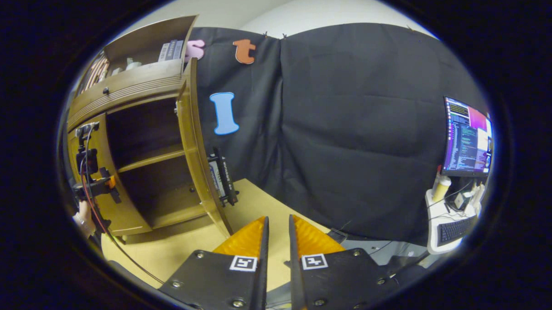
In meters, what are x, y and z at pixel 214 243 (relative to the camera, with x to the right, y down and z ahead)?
(-0.242, 0.396, 0.437)

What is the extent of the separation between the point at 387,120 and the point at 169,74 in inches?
37.39

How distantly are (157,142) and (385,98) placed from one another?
118.9cm

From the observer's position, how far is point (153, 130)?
0.531m

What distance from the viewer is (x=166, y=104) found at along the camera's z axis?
17.91 inches

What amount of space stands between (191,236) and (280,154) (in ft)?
3.110

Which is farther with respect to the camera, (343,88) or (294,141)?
(294,141)

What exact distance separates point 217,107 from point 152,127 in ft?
1.418

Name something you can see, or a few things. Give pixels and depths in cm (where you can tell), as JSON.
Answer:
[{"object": "light wooden tabletop", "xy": [175, 249], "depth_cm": 36.2}, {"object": "monitor", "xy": [468, 135]}, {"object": "top shelf", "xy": [166, 48]}]

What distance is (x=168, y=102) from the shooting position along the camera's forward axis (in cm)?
40.4

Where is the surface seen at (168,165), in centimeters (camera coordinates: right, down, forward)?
(-60.4, 6.7, 65.4)

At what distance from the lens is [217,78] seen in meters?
0.777

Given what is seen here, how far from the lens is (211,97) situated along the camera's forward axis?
0.784 meters

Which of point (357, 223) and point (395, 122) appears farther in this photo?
point (357, 223)

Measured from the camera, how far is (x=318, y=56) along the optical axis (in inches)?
28.05

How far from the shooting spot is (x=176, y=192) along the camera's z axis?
0.646 metres

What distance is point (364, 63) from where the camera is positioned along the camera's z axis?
0.532 meters

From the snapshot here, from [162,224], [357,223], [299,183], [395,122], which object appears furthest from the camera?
[299,183]
